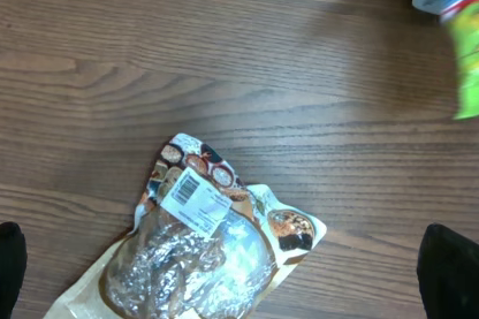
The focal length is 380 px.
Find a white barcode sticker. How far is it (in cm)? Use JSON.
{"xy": [194, 203], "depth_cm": 30.6}
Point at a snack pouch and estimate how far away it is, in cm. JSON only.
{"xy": [217, 243], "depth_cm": 30.2}
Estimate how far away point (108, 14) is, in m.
0.356
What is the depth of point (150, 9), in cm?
35.7
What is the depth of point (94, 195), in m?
0.340
